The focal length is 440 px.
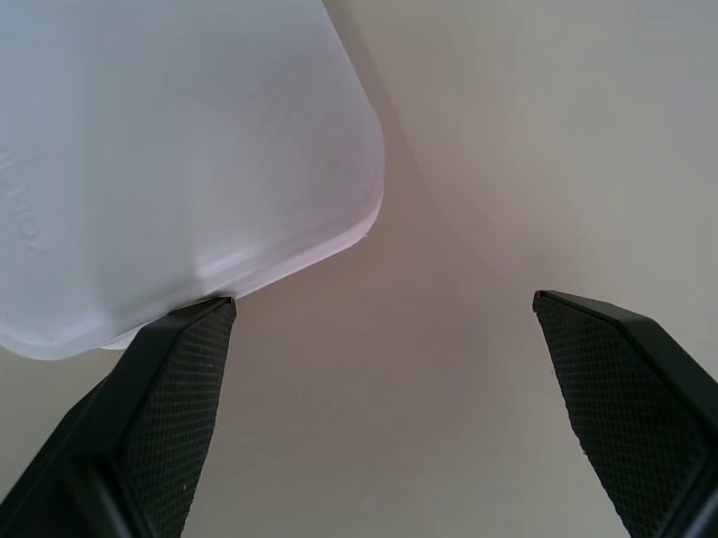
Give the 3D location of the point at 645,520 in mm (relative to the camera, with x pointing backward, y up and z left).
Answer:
(-64, -38, -44)

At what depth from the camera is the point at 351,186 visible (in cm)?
9.5

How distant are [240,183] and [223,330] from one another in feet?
0.104

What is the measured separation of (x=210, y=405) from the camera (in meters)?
0.081

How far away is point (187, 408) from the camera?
0.231 ft

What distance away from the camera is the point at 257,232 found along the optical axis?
91 millimetres

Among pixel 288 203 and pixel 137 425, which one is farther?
pixel 288 203

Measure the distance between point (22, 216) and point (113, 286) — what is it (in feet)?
0.085

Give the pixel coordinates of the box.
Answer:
[168, 145]

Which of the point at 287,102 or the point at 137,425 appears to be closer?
the point at 137,425

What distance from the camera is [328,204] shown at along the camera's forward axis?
0.307ft

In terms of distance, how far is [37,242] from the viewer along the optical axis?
9.0 cm

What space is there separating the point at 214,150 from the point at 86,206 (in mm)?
30

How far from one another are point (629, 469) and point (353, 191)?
0.071 m

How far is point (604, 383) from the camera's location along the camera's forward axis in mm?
74

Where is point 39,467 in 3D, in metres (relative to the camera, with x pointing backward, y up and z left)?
(-0.054, -0.026, 0.040)

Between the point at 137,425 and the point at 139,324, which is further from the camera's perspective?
the point at 139,324

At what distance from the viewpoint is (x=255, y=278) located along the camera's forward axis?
95mm
